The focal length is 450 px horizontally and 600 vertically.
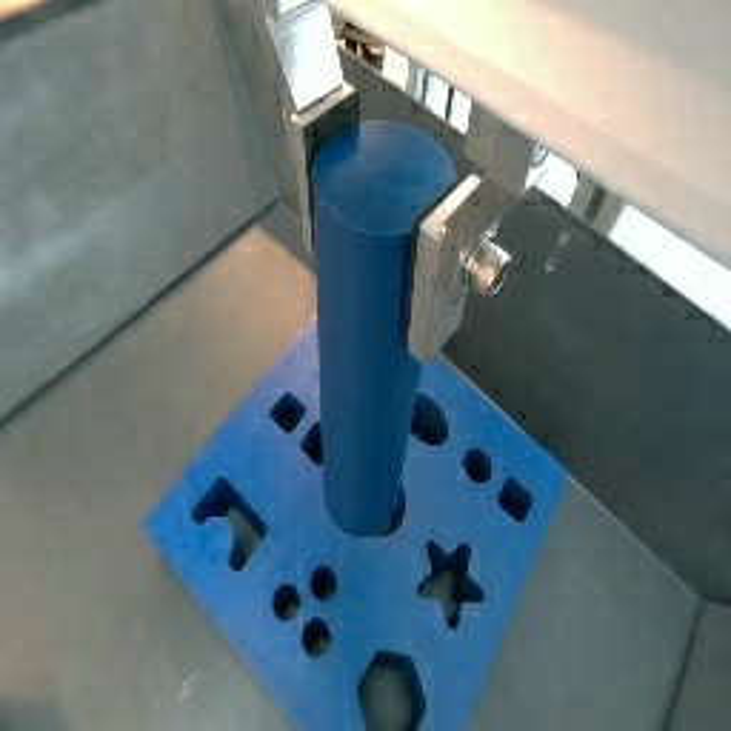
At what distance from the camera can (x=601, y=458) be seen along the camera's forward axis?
379mm

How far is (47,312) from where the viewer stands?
40.6cm

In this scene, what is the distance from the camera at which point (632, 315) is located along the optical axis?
0.325 meters

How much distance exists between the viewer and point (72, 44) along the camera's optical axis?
418mm

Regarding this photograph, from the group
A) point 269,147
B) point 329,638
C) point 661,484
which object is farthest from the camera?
point 269,147

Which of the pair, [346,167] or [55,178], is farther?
[55,178]

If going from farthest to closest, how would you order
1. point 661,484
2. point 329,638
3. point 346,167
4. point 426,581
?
point 661,484 > point 426,581 > point 329,638 > point 346,167

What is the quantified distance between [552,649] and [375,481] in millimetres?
231

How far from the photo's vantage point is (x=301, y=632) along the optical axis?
289 mm

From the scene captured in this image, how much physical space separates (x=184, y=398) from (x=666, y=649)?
17.04 inches

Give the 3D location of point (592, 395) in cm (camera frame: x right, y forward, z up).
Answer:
(19.4, 36.5, -1.9)

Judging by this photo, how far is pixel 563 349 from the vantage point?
14.57 inches

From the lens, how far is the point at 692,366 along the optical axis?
306 mm

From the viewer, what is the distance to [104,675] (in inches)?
12.42

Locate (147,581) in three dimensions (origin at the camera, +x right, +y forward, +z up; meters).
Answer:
(-0.164, 0.344, -0.126)

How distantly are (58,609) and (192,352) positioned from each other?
192 millimetres

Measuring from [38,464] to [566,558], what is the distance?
45.3cm

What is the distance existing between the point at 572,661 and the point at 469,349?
0.698ft

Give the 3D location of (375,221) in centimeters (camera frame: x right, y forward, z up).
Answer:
(0.5, 11.5, 2.8)

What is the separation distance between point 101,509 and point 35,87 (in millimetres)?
294

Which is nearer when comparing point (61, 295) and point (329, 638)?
point (329, 638)

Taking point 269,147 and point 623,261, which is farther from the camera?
point 269,147

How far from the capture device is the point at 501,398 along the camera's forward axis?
42.9 centimetres
